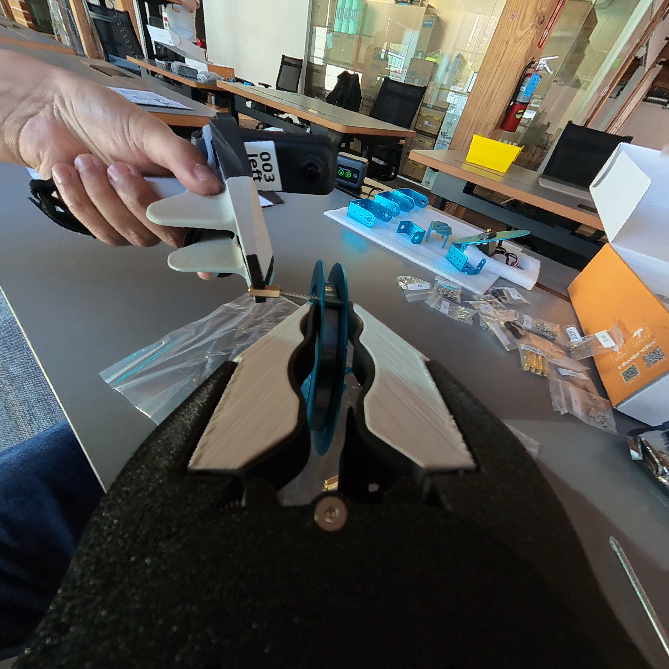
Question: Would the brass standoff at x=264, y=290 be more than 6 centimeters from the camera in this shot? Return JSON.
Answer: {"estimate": true}

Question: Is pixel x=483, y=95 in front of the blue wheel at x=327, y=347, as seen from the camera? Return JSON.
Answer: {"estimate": false}

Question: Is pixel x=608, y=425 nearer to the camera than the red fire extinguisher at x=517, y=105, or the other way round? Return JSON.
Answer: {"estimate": "pixel x=608, y=425"}

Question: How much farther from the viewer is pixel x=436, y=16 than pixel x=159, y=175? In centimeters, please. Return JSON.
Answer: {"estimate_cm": 306.3}

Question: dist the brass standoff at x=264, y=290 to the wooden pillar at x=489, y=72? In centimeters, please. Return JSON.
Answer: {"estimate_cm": 279.4}

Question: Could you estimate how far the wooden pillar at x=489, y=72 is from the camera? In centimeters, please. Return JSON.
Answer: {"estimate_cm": 196.0}

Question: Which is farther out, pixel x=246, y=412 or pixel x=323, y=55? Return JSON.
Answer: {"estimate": "pixel x=323, y=55"}

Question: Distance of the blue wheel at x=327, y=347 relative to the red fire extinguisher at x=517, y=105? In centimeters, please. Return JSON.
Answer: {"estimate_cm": 279.9}

